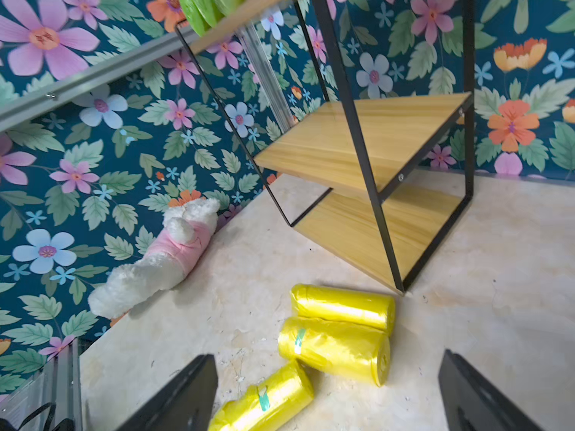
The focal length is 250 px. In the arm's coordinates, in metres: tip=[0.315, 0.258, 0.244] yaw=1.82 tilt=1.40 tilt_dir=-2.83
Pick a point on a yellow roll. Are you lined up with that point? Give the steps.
Yellow roll: pixel (246, 419)
Spot straight below the gripper: below the image
Offset right in the image ~ -0.158 m
Offset up in the image ~ 0.054 m
Image right, in the arm's axes = (cos(yaw), sin(yaw)) = (cos(1.82), sin(1.82)) = (-0.247, 0.969)
Image up, in the arm's axes = (-sin(yaw), cos(yaw)) = (-0.969, -0.247)
Move = offset right * image right + offset up * image up = -0.158 * (-0.247, 0.969) + 0.054 * (-0.969, -0.247) = (-0.013, -0.166) m
Goal = tip + move = (0.315, 0.258) + (-0.013, -0.166) = (0.302, 0.092) m
Length of the move = sqrt((-0.013)**2 + (-0.166)**2) = 0.167 m
Lined up (within 0.02 m)? 0.167 >= 0.02, so no
